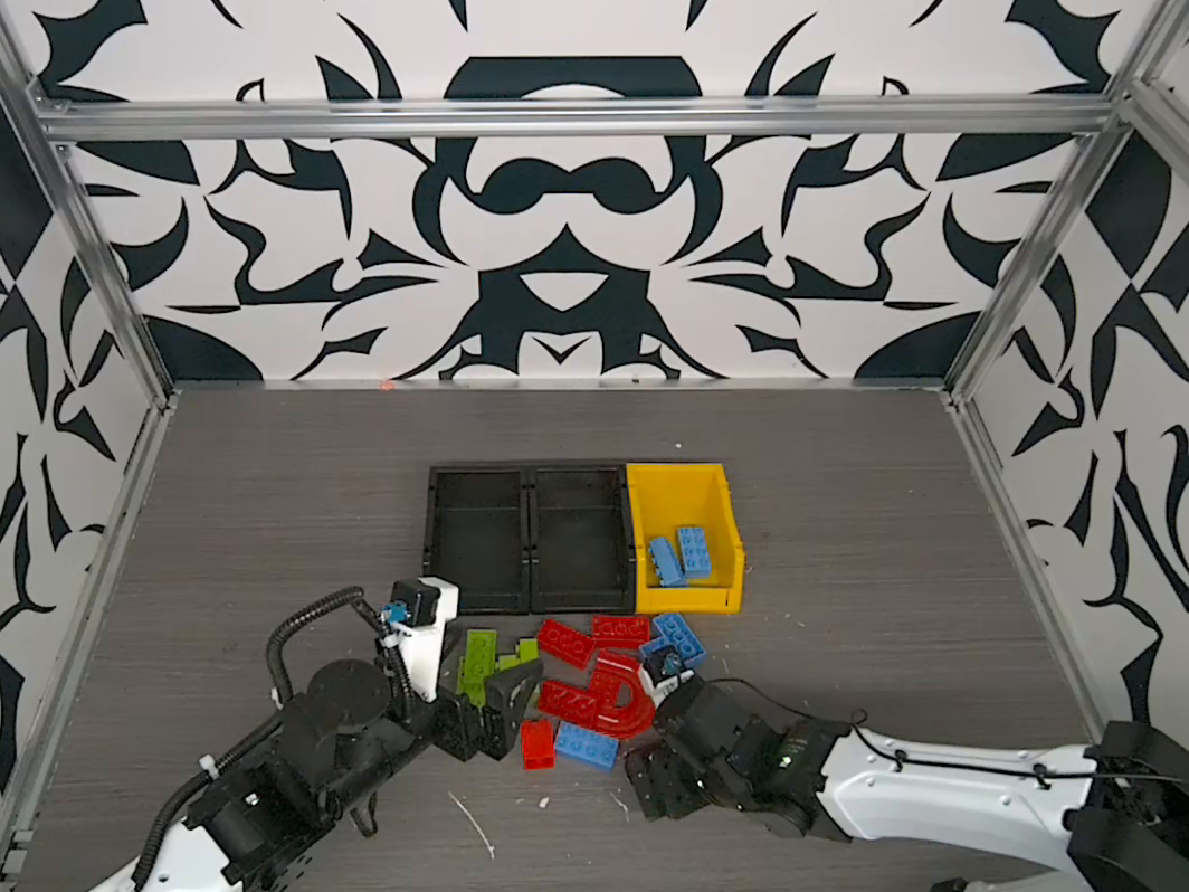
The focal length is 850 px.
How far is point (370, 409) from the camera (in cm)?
123.6
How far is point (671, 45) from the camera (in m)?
0.910
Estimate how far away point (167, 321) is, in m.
1.211
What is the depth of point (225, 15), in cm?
88.0
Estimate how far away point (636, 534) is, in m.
0.989
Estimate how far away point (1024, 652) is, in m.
0.987
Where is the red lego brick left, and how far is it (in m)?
(557, 639), 0.957 m
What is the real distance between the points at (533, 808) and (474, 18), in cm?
82.4
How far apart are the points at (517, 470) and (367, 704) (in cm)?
49.7
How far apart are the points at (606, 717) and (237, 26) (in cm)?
83.3
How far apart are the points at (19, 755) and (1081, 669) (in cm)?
123.1
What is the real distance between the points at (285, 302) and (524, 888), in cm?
77.8
